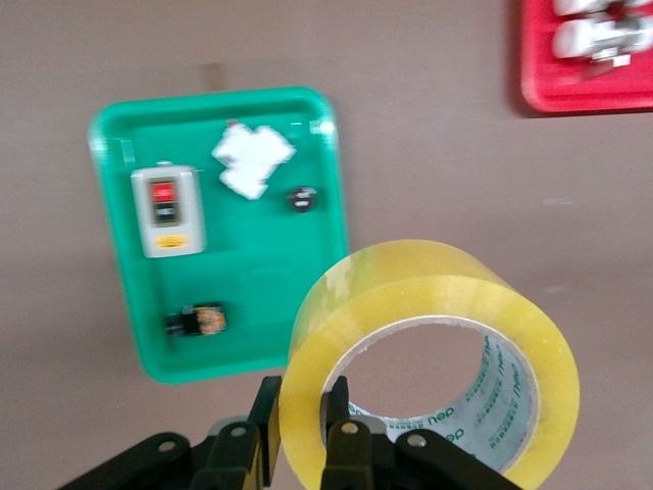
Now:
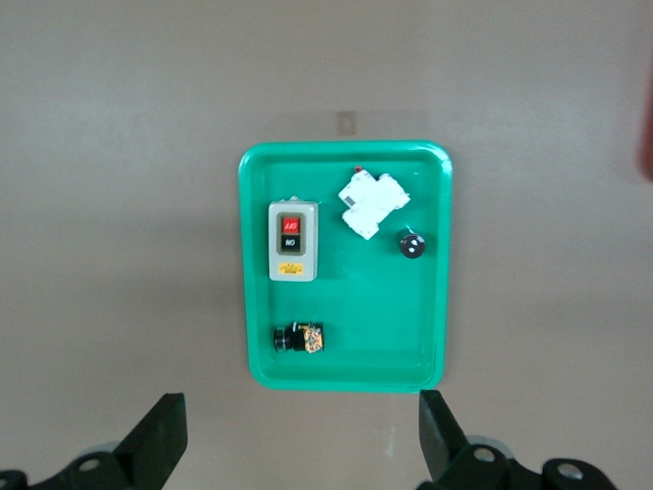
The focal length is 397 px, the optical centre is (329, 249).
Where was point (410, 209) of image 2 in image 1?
[296, 163]
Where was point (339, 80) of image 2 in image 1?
[198, 26]
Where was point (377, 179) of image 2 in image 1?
[253, 131]
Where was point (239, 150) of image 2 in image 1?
[88, 114]
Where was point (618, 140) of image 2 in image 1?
[484, 77]
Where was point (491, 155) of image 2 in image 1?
[370, 100]
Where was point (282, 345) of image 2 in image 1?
[174, 333]
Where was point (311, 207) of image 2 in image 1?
[186, 170]
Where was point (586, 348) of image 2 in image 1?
hidden
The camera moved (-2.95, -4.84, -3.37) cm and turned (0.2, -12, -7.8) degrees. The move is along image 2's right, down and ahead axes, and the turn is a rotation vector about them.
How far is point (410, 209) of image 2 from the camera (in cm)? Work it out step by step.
Same point in image 1: (296, 163)
Lens distortion: small
With the camera's turn undone = (296, 163) rotated by (-0.2, 12, 7.8) degrees = (391, 166)
Shift in y = 166 − 209 = -43 px
Pixels from centre = 166 − 249 = -83 px
Depth = (focal length × move down − pixels from centre × move ahead) ÷ shift = (397 × (-4.84) − (-83) × (-3.37)) ÷ (-43) = (-1921.48 − 279.71) ÷ (-43) = -2201.19 ÷ (-43) = 51.2 cm
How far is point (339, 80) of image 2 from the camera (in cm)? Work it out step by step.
Same point in image 1: (198, 26)
Lens distortion: small
With the camera's turn undone = (198, 26) rotated by (-0.2, 12, 7.8) degrees = (315, 26)
Shift in y = 26 − 80 = -54 px
Pixels from centre = 26 − 249 = -223 px
Depth = (focal length × move down − pixels from centre × move ahead) ÷ shift = (397 × (-4.84) − (-223) × (-3.37)) ÷ (-54) = (-1921.48 − 751.51) ÷ (-54) = -2672.99 ÷ (-54) = 49.5 cm
